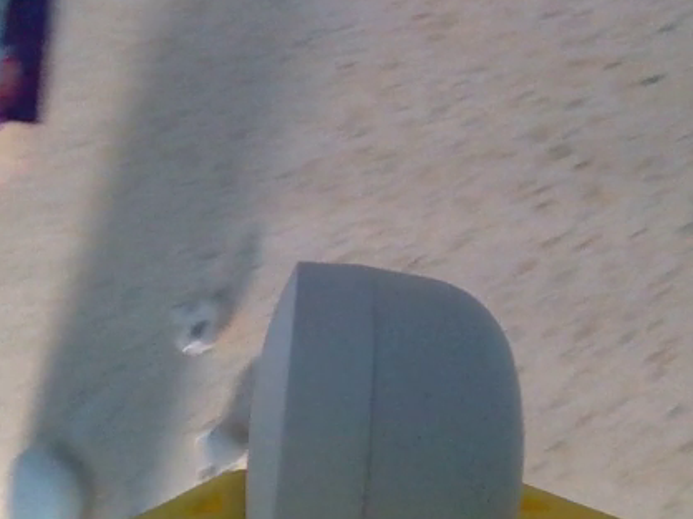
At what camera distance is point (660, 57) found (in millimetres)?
160

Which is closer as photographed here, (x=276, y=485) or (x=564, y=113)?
(x=276, y=485)

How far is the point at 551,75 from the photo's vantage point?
0.180m

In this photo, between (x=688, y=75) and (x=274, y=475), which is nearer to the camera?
(x=274, y=475)

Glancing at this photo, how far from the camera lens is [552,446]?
16.9 centimetres

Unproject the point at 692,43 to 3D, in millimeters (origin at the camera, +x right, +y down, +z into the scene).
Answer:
(84, -52, 156)

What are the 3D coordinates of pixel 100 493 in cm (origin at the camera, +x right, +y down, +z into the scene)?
(-12.4, 11.8, 32.5)

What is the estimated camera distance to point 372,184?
0.728 ft

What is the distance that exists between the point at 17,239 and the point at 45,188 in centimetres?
4.9

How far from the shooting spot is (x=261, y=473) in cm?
7.0

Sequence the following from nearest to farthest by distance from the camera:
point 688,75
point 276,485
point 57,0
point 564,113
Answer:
point 276,485, point 688,75, point 564,113, point 57,0

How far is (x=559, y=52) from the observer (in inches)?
7.07

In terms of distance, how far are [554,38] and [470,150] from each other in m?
0.039

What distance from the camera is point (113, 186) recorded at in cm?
34.7

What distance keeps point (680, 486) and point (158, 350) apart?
0.226 m

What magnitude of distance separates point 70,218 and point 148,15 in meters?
0.123

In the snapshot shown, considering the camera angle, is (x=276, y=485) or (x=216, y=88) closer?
(x=276, y=485)

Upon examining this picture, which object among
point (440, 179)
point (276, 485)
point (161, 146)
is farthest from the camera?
point (161, 146)

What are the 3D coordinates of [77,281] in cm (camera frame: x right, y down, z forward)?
(-15.1, 1.2, 36.5)

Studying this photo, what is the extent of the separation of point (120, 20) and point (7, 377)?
236mm

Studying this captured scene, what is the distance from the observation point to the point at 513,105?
7.39 inches

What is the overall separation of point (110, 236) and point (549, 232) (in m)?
0.245

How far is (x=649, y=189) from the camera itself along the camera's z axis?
15.9cm
